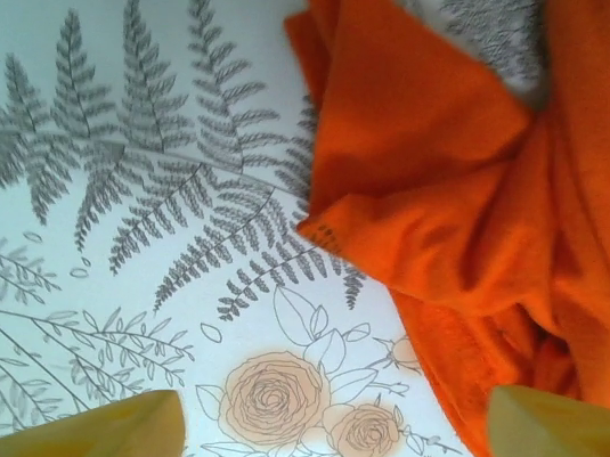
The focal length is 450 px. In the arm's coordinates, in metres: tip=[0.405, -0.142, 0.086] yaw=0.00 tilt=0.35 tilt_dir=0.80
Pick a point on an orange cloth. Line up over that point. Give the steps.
Orange cloth: at (522, 233)
Where the gripper would land: (287, 305)
Error right in the picture ≈ 0.071 m
Error up in the picture ≈ 0.027 m
Picture right, in the arm's axes = (cos(yaw), sin(yaw)) = (cos(0.00), sin(0.00)) = (1.000, 0.000)
Picture up, in the arm's axes = (-sin(yaw), cos(yaw)) = (0.000, 1.000)
Move = error right × picture right + error up × picture up = 0.071 × (1.000, 0.000) + 0.027 × (0.000, 1.000) = (0.071, 0.027) m
Goal = tip + move = (0.405, -0.142) + (0.071, 0.027) = (0.476, -0.115) m
Length of the move = √(0.071² + 0.027²) = 0.076 m
Lined up before the move (within 0.02 m)? 0.076 ≥ 0.02, so no
